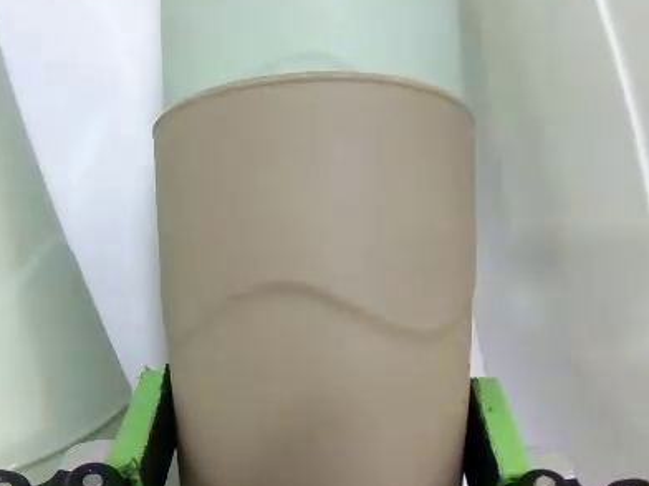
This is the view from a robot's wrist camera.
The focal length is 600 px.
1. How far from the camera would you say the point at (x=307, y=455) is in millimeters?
103
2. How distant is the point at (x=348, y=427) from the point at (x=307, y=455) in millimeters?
9
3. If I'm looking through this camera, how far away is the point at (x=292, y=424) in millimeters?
102
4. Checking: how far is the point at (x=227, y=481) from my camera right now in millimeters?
110
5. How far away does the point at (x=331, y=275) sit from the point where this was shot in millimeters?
96
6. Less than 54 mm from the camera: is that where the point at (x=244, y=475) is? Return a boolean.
False
